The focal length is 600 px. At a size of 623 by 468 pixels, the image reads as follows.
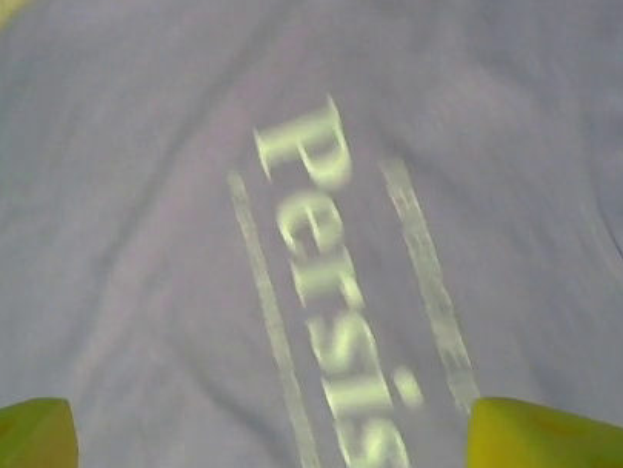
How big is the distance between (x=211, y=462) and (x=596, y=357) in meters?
0.200

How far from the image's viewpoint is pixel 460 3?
264 millimetres

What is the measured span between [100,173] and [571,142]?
260mm

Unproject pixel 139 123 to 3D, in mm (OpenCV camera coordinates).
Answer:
(-102, -65, 347)

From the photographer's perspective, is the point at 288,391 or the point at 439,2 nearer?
the point at 439,2

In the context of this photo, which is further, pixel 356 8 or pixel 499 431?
pixel 356 8

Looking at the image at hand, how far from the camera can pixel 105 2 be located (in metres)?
0.357

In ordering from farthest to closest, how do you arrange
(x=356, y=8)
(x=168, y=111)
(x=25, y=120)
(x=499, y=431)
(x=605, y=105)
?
(x=25, y=120) → (x=168, y=111) → (x=356, y=8) → (x=605, y=105) → (x=499, y=431)

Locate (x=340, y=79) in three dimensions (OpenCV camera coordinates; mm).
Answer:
(14, -75, 290)

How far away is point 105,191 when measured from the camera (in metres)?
0.361

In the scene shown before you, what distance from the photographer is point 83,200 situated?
0.369 metres

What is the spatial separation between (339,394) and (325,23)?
0.180 metres

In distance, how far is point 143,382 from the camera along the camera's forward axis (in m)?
0.350

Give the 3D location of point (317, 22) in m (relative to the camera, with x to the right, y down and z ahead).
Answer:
(0.003, -0.105, 0.294)

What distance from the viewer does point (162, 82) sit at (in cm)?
33.8

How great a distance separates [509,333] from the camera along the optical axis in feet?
0.853

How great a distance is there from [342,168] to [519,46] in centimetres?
9.3

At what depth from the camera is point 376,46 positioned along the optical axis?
0.281 metres

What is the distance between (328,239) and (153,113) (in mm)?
132

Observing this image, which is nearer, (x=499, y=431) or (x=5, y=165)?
(x=499, y=431)

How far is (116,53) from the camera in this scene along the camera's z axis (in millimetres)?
354

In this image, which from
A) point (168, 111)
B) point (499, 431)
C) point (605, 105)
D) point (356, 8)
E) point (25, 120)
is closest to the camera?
point (499, 431)

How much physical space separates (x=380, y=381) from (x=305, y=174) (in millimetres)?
104
